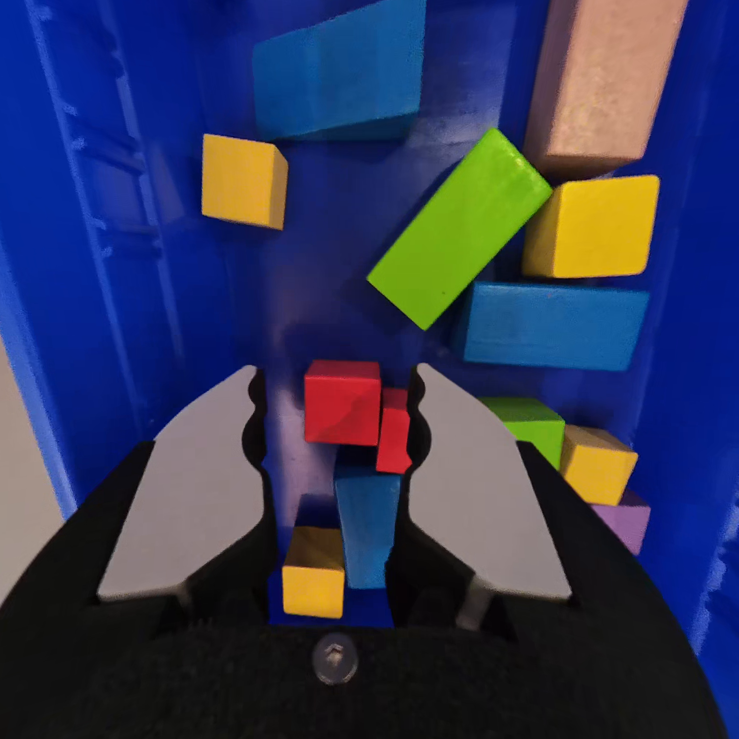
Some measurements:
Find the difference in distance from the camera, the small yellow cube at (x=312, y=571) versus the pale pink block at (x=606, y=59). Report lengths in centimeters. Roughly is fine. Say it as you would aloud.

five centimetres

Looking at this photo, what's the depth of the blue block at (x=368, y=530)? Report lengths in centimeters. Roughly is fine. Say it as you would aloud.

sixteen centimetres

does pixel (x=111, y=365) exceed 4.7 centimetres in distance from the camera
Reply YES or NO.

YES

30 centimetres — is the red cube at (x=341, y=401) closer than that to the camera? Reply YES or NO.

YES

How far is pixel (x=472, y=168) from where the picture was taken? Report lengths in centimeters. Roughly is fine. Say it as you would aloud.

thirteen centimetres

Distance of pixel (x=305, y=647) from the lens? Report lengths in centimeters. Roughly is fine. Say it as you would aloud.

five centimetres

